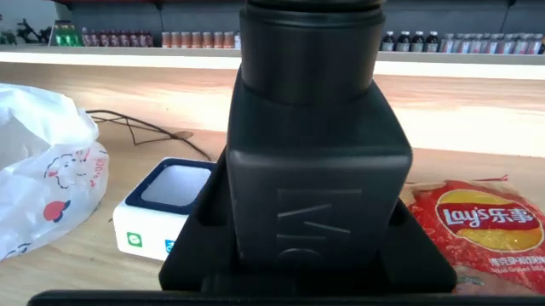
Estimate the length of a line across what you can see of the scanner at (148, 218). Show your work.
Actual size ≈ 12.2 cm
Edge pixels: (130, 253), (180, 158)
Apparent size = √((180 - 130)² + (253 - 158)²) = 107 px
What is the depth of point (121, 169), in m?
0.48
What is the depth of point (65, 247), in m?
0.32
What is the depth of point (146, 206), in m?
0.29
